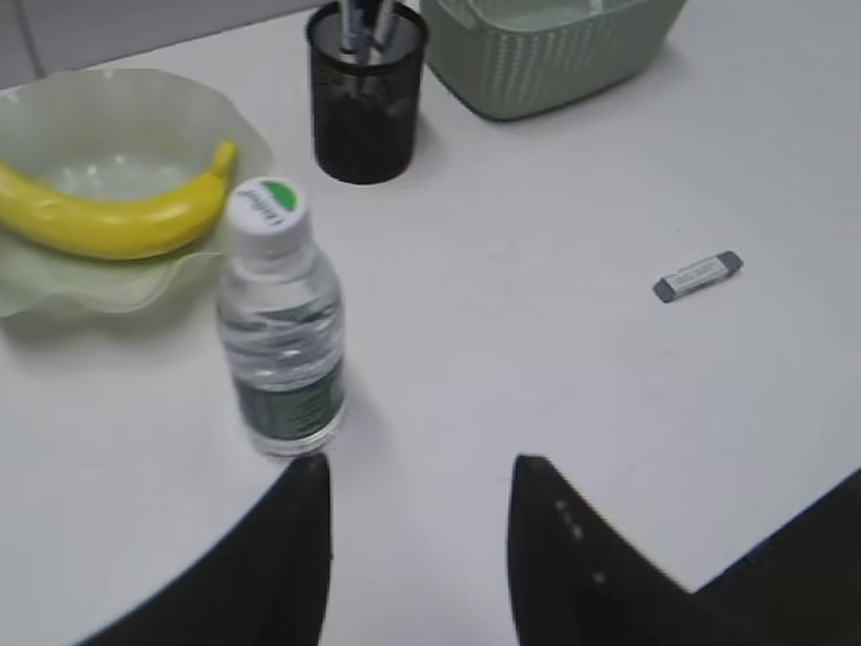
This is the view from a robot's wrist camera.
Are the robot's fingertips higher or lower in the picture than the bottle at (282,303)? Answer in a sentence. In the picture, the robot's fingertips appear lower than the bottle at (282,303).
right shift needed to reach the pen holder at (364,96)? no
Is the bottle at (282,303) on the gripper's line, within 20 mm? no
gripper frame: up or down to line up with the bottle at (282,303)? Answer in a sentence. For pointing at the bottle at (282,303), the required vertical shift in the end effector's frame is down.
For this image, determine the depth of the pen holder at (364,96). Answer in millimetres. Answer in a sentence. The pen holder at (364,96) sits about 461 mm away.
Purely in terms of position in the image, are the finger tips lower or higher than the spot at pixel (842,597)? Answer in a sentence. In the image, the finger tips appear higher than the spot at pixel (842,597).
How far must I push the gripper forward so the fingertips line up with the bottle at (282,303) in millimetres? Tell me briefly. About 172 mm, forward only.
